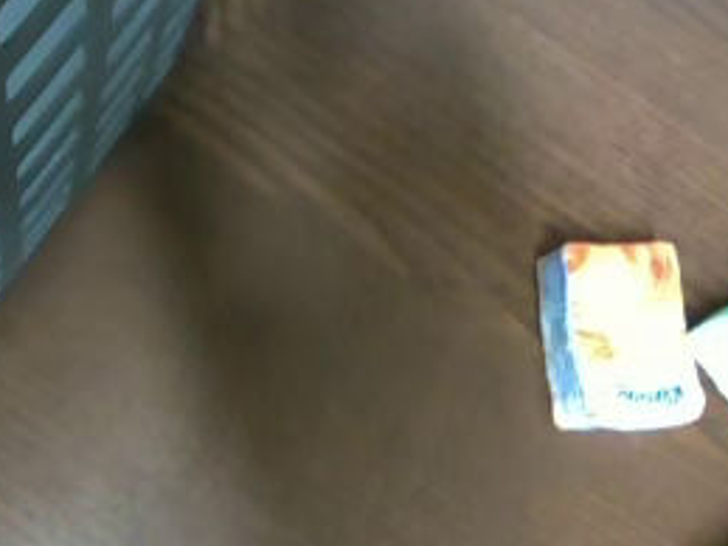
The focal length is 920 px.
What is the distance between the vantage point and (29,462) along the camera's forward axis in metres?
0.325

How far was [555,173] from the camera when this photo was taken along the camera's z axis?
414 millimetres

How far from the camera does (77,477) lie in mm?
328

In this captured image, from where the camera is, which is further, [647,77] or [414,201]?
[647,77]

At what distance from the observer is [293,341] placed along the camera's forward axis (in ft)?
1.188

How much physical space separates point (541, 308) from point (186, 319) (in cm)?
14.8

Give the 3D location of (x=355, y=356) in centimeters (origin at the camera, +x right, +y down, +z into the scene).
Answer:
(-0.4, 3.3, 36.7)

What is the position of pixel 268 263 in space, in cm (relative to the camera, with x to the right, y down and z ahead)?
(-3.9, -0.4, 36.9)

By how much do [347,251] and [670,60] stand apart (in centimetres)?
19.5

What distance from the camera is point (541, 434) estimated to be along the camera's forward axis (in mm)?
377

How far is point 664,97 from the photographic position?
1.447 feet

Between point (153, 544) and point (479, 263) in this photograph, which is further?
point (479, 263)

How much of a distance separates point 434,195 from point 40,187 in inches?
7.34

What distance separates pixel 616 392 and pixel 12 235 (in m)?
0.232

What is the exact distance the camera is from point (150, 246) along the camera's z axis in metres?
0.359

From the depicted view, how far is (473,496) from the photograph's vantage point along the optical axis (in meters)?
0.363

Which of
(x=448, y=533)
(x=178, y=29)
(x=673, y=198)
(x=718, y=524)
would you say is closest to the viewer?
(x=178, y=29)

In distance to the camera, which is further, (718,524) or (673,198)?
(673,198)

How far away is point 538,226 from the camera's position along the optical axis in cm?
40.4

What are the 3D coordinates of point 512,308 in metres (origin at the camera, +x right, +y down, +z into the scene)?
(0.063, 0.015, 0.390)

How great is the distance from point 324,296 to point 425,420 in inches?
2.52

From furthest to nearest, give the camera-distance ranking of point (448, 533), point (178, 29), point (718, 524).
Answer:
point (718, 524), point (448, 533), point (178, 29)

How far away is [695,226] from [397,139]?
5.69 inches
